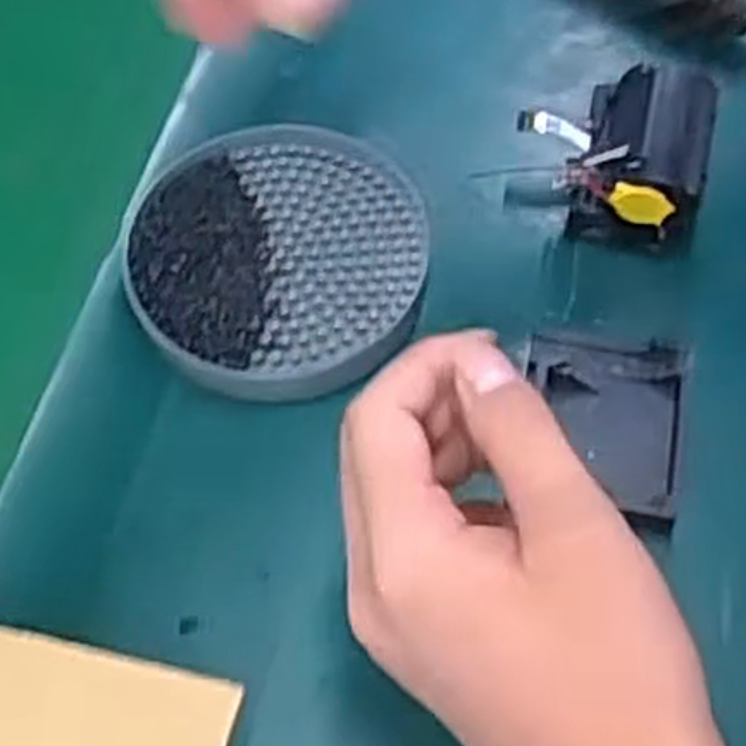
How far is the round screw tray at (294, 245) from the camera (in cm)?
47.6
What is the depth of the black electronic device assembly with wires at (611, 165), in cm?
50.0
